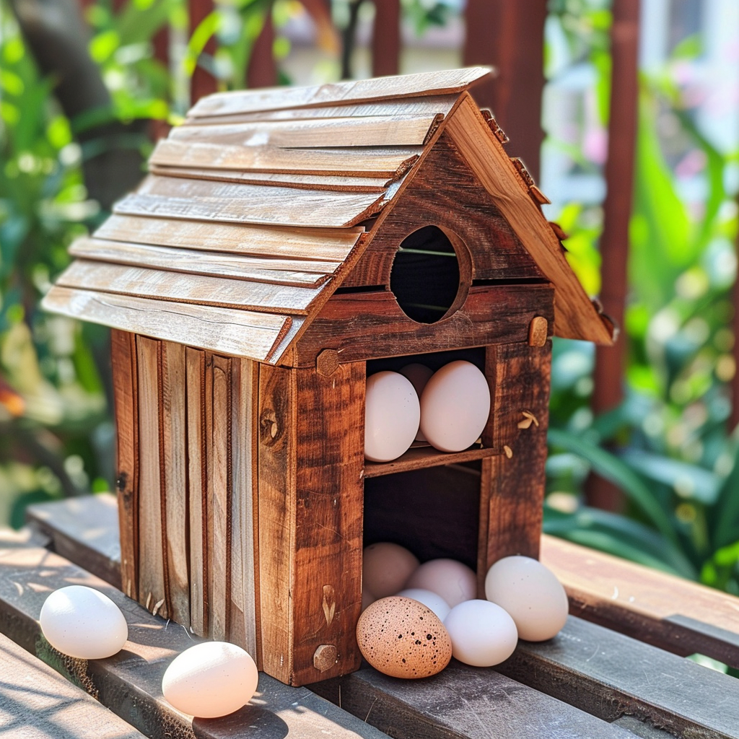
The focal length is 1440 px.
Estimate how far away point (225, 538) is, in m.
0.867
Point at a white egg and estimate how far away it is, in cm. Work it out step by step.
Location: (211, 680)
Endpoints: (162, 689), (256, 671)
Size in the image = √((256 - 162)² + (689 - 671)²) = 96 px
Actual size ≈ 5.2 cm
Distance = focal length · actual size / size in the image = 1440 · 5.2 / 96 = 78.0 cm
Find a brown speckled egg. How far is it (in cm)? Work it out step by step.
Location: (403, 639)
Endpoints: (359, 617), (449, 659)
Size in the image = √((449 - 359)² + (659 - 617)²) = 99 px
Actual size ≈ 5.8 cm
Distance = focal length · actual size / size in the image = 1440 · 5.8 / 99 = 84.4 cm
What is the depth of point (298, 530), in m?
0.826
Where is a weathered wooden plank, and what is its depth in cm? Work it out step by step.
Location: (340, 92)
Endpoints: (191, 110), (488, 71)
Size in the image = √((488 - 191)² + (110 - 71)²) = 300 px
Actual size ≈ 18.4 cm
Distance = focal length · actual size / size in the image = 1440 · 18.4 / 300 = 88.3 cm
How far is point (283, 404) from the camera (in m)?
0.817
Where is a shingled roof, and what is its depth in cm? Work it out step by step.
Location: (291, 213)
Endpoints: (52, 289), (509, 160)
Size in the image = √((509 - 52)² + (289 - 160)²) = 475 px
Actual size ≈ 28.4 cm
Distance = focal length · actual size / size in the image = 1440 · 28.4 / 475 = 86.1 cm
